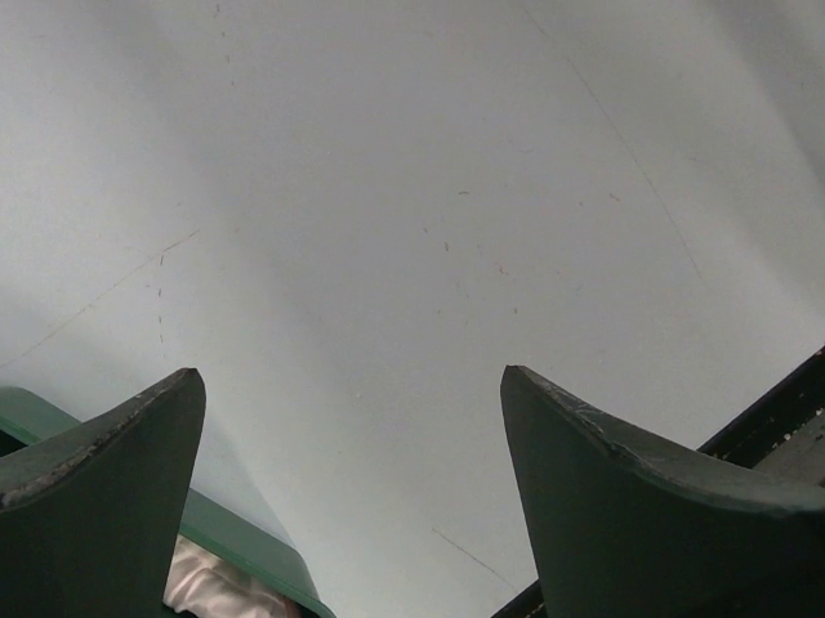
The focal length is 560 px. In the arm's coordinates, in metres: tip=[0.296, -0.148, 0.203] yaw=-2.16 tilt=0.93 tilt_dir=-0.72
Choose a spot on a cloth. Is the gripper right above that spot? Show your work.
Cloth: at (210, 591)
Where the gripper would land: (300, 355)
Error right in the picture: about -0.049 m
Error up in the picture: about -0.121 m
Picture right, in the arm's axes = (cos(yaw), sin(yaw)) = (cos(-2.16), sin(-2.16)) = (-0.556, -0.831)
Picture up, in the arm's axes = (-sin(yaw), cos(yaw)) = (0.831, -0.556)
Move = error right * picture right + error up * picture up = -0.049 * (-0.556, -0.831) + (-0.121) * (0.831, -0.556) = (-0.073, 0.108) m
Target = tip + move = (0.296, -0.148) + (-0.073, 0.108) = (0.223, -0.040) m
Length of the move = sqrt((-0.073)^2 + 0.108^2) = 0.130 m
Lined up (within 0.02 m)? 0.130 >= 0.02, so no
